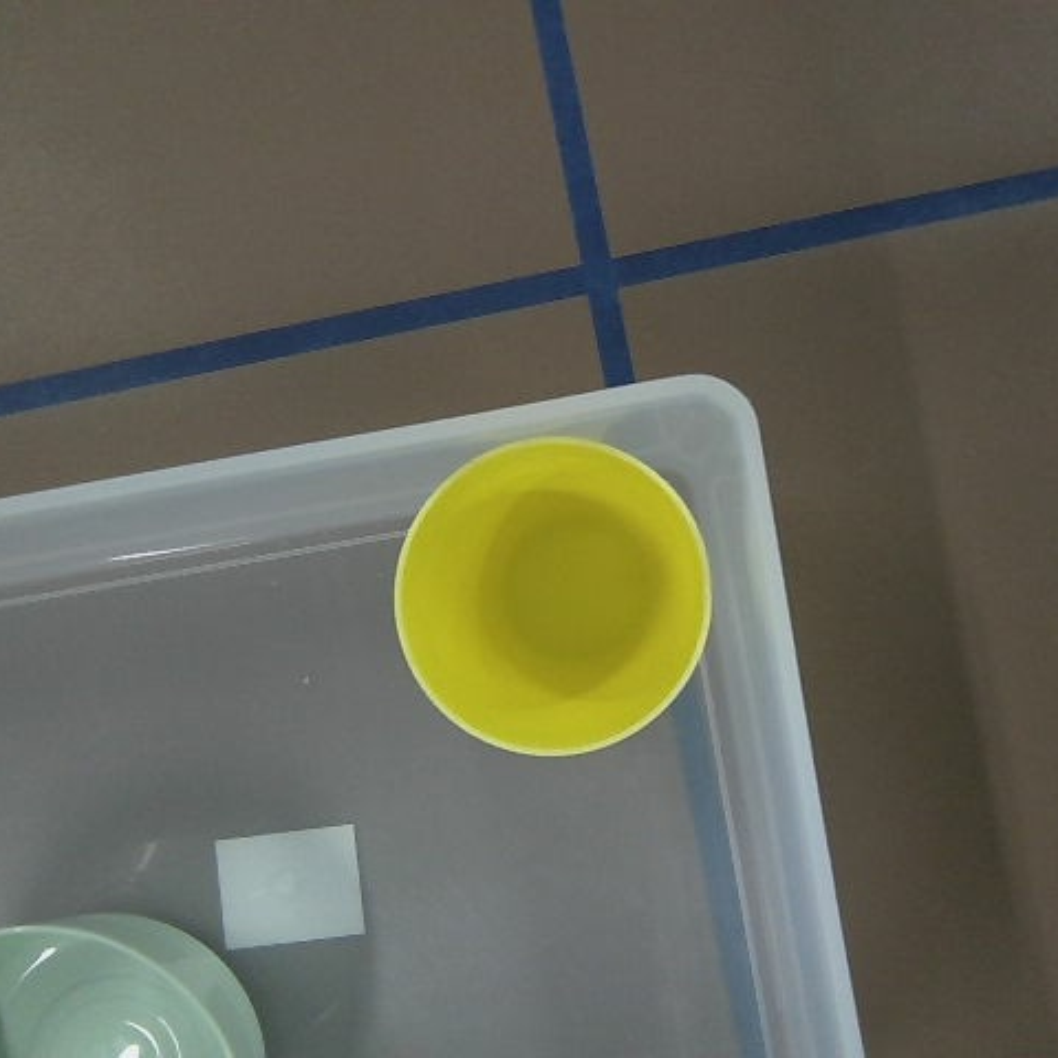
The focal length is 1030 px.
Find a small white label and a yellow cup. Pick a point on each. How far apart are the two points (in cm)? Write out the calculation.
Small white label: at (287, 882), depth ≈ 32.6 cm
Yellow cup: at (552, 589), depth ≈ 30.7 cm
Gap in the image plane ≈ 12.7 cm
Depth gap = 32.6 − 30.7 = 1.9 cm
Distance = √(gap in the image plane² + depth gap²) = √(12.7² + 1.9²) = 12.8 cm
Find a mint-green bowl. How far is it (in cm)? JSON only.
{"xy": [91, 986], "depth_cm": 32.3}
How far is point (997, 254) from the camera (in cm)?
33.5
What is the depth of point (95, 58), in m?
0.340
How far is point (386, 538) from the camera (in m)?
0.330
